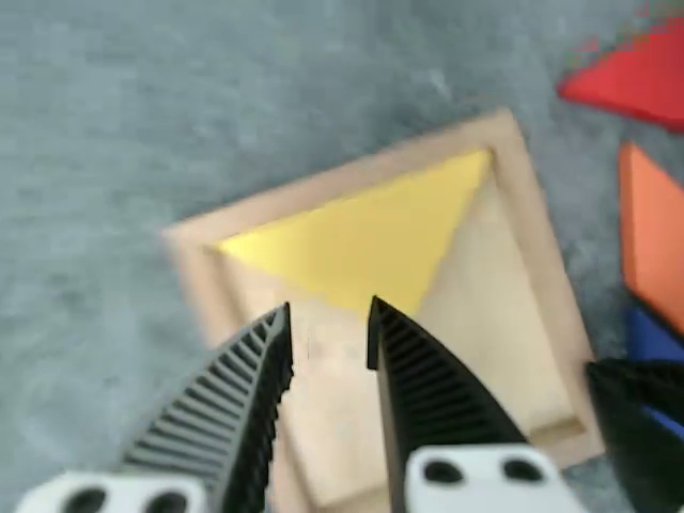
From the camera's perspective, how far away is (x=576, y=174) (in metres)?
0.172

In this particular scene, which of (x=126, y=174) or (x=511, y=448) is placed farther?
(x=126, y=174)

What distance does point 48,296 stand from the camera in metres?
0.168

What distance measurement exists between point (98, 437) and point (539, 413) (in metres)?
0.155

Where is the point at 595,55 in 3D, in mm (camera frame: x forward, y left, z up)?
(170, -90, 71)

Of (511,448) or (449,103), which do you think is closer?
(511,448)

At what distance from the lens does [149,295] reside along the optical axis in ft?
0.553

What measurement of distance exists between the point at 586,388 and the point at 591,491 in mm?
42

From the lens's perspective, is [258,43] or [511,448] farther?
[258,43]

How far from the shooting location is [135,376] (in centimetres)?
16.9

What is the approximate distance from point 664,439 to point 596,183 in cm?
8.6

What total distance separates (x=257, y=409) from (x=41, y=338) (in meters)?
0.115

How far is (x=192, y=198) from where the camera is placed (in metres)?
0.168

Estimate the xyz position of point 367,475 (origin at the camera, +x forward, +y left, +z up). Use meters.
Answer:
(0.170, -0.010, -0.076)

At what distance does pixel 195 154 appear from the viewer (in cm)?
16.7

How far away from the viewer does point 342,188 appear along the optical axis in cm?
16.1

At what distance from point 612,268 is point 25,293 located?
0.206m

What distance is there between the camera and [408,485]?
0.070 m

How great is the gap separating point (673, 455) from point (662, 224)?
7.6 cm

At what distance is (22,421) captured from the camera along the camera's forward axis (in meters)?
0.168

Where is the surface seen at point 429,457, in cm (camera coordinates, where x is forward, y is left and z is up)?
(7.3, -1.4, -3.0)
